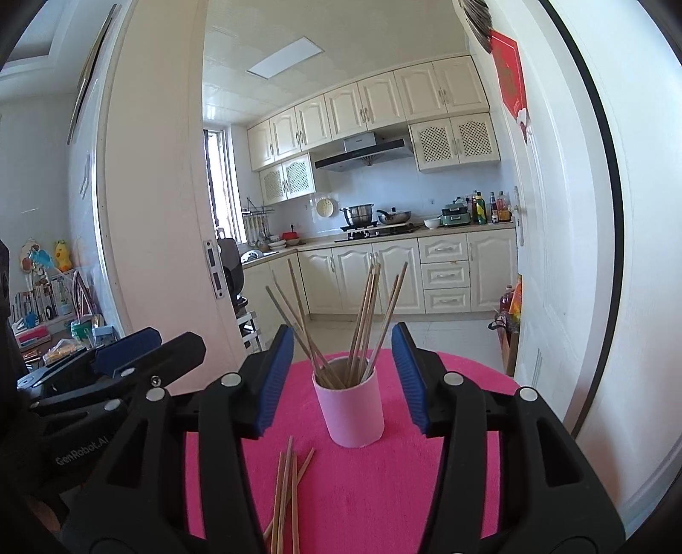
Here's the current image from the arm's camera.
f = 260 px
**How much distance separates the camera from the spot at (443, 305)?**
Looking through the camera, the spot at (443, 305) is about 81.7 in away.

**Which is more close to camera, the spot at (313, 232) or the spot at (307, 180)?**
Of the spot at (307, 180) and the spot at (313, 232), the one nearer the lens is the spot at (307, 180).

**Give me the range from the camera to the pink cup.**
The distance from the camera to the pink cup comes out to 10.6 in.

